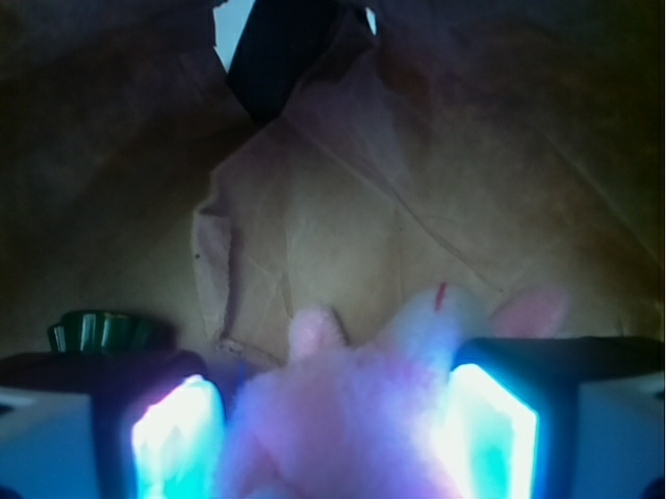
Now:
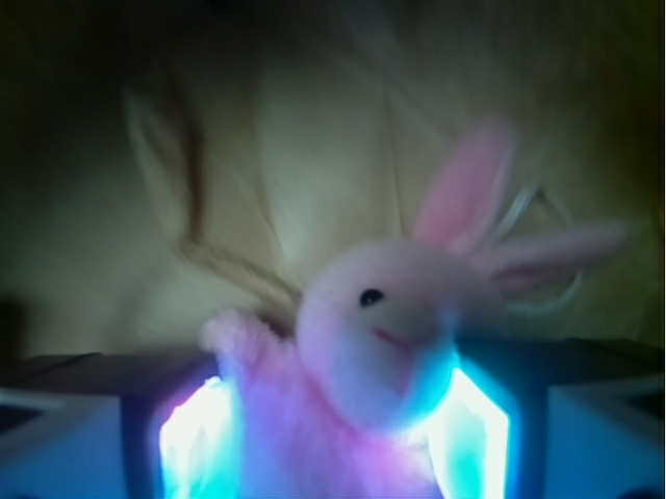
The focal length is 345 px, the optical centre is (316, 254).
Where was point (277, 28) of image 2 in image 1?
[309, 151]
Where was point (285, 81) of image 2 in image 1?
[312, 196]
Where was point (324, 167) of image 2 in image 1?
[341, 273]
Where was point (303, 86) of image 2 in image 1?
[327, 202]
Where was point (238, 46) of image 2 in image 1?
[274, 162]
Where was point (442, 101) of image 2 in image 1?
[442, 223]
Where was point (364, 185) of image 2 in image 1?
[374, 290]
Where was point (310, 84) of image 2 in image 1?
[333, 200]
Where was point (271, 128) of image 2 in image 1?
[298, 235]
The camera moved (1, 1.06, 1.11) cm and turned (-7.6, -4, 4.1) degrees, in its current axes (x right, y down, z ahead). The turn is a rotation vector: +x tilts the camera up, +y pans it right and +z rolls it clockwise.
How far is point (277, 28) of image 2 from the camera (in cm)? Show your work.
Same point in image 1: (309, 151)
Lens distortion: too large to triangulate
Depth by eye ≈ 7.0 cm
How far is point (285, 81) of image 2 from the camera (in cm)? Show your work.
Same point in image 1: (312, 196)
Lens distortion: small
Corrected for the turn = (312, 196) rotated by (7.6, 4, -4.1) degrees = (330, 147)
Disparity in y = 147 − 81 = 66 px
Pixels from centre = 147 − 254 = -107 px
Depth = (focal length × move down − pixels from centre × move ahead) ÷ disparity = (345 × 1.06 − (-107) × 1.11) ÷ 66 = (365.7 − (-118.77)) ÷ 66 = 484.47 ÷ 66 = 7.3 cm
